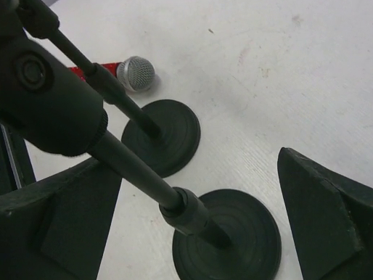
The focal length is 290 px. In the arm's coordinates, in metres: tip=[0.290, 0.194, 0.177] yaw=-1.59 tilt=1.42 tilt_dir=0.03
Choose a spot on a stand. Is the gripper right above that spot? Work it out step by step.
Stand: pixel (226, 243)
Where the gripper would land: (252, 219)
Error right in the picture ≈ -0.026 m
Error up in the picture ≈ -0.022 m
Picture right, in the arm's axes = (cos(yaw), sin(yaw)) = (cos(-1.59), sin(-1.59)) = (-0.019, -1.000)
Picture up, in the arm's axes = (-sin(yaw), cos(yaw)) = (1.000, -0.019)
Move = error right × picture right + error up × picture up = -0.026 × (-0.019, -1.000) + (-0.022) × (1.000, -0.019) = (-0.022, 0.026) m
Goal = tip + move = (0.290, 0.194) + (-0.022, 0.026) = (0.268, 0.220) m
Length of the move = √((-0.022)² + 0.026²) = 0.034 m
Lined up (within 0.02 m)? 0.034 ≥ 0.02, so no
